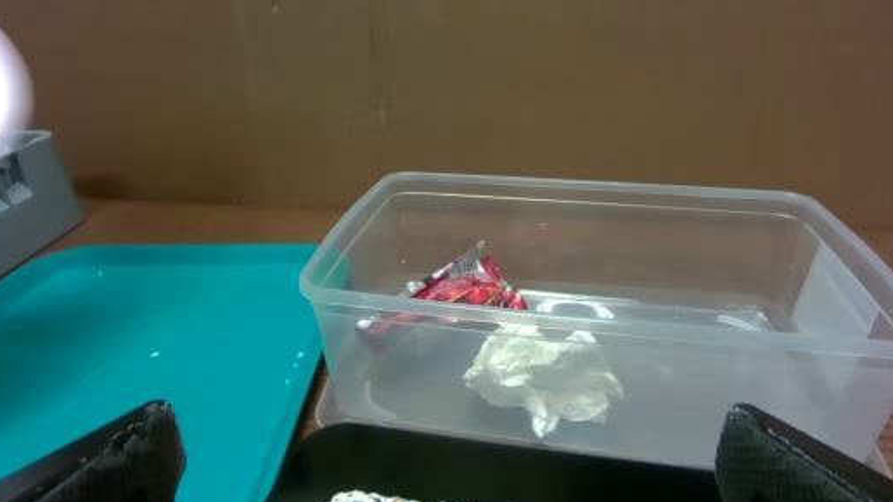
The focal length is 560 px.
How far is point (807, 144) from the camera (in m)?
0.551
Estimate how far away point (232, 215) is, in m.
0.650
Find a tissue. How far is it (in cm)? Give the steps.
Location: (542, 374)
Edge pixels: (493, 336), (605, 413)
Size in the image = sqrt((605 - 493)**2 + (413 - 336)**2) = 136 px
Real size ~ 7.4 cm
Depth = focal length * real size / size in the image = 560 * 7.4 / 136 = 30.5 cm
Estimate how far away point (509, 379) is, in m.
0.302
